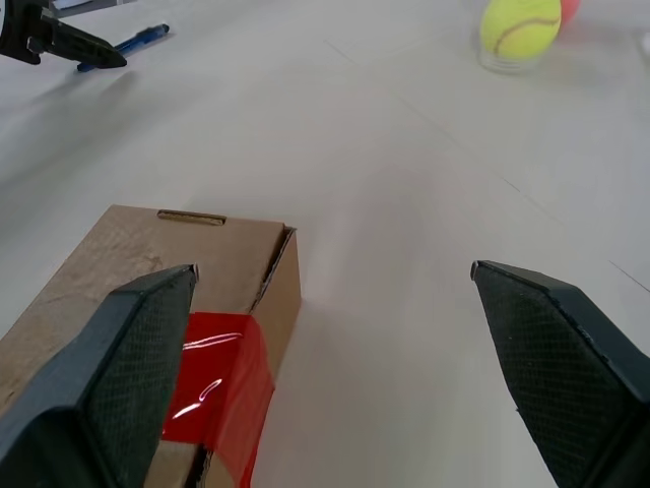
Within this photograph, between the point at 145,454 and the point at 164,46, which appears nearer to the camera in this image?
the point at 145,454

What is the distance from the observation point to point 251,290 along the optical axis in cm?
15.3

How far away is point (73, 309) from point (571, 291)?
0.16m

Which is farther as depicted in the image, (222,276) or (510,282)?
(222,276)

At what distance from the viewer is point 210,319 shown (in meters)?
0.14

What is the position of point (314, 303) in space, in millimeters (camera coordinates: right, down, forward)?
(-2, 32, 219)

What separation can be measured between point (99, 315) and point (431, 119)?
0.31 meters

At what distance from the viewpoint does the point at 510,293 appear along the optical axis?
3.36 inches

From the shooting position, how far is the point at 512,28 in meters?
0.34

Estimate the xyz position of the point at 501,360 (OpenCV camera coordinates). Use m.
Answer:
(0.041, 0.026, 0.090)

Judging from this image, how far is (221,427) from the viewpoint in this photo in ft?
0.39

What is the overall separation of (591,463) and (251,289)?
11.5cm

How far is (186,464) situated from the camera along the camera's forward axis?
0.11 metres

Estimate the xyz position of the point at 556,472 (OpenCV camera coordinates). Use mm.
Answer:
(42, 40, 70)

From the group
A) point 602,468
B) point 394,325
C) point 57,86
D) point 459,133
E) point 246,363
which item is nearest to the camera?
point 602,468

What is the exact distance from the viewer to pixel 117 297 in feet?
0.24

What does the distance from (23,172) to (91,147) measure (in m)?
0.06

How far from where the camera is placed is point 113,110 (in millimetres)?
382

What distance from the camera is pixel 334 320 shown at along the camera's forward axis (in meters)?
0.21

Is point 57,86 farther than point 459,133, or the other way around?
point 57,86

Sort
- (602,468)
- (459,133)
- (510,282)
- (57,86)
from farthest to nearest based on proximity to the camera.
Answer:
(57,86), (459,133), (510,282), (602,468)

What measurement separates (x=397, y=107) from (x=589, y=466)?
321 millimetres

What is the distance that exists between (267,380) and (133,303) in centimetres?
11.2
